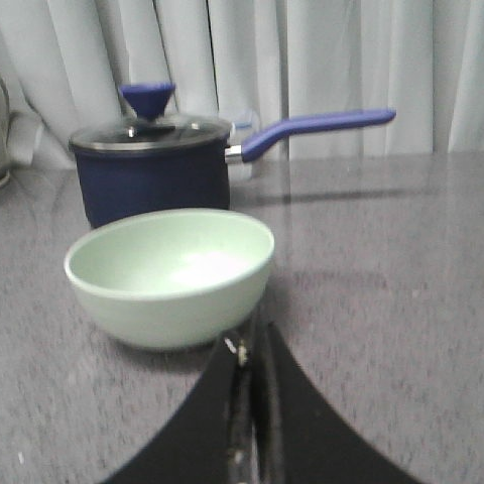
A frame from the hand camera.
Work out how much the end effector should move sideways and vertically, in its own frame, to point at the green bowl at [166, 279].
left by 6 cm; down by 10 cm
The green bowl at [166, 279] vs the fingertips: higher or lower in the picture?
higher
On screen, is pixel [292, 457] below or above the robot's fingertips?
below
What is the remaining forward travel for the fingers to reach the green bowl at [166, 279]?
25 cm
